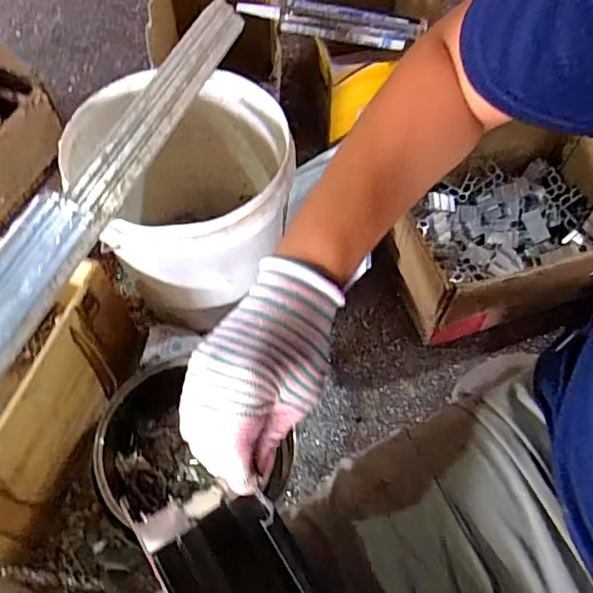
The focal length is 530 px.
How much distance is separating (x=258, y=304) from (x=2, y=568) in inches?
24.69

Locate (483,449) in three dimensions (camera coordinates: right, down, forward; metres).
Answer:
(0.140, 0.115, 0.396)

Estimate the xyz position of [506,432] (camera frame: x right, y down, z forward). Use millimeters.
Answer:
(160, 103, 403)

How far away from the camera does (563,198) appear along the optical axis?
93.8 centimetres

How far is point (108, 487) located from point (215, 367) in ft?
1.487

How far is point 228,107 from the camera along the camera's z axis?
0.790m

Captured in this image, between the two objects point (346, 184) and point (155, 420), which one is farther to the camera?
point (155, 420)

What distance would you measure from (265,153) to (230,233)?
0.807 feet

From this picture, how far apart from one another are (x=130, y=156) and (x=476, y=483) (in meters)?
0.513

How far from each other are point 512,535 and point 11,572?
67.5cm

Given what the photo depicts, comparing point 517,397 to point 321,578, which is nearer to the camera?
point 321,578

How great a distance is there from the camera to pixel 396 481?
15.97 inches

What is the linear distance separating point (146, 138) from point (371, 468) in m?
0.467

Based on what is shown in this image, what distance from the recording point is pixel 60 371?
0.692 meters

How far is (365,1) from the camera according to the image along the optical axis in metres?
1.152

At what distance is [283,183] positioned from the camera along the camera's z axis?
2.183 ft

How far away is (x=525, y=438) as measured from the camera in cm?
39.2

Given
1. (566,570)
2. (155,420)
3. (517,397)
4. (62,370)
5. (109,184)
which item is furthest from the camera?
(155,420)

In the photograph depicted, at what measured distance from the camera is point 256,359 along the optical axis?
0.315m

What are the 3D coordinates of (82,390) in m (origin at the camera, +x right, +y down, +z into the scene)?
(-0.305, 0.134, 0.754)

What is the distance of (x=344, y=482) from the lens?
423 millimetres

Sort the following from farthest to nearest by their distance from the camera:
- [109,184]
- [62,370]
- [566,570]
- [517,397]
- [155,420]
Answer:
1. [155,420]
2. [62,370]
3. [109,184]
4. [517,397]
5. [566,570]

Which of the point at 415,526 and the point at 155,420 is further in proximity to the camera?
the point at 155,420
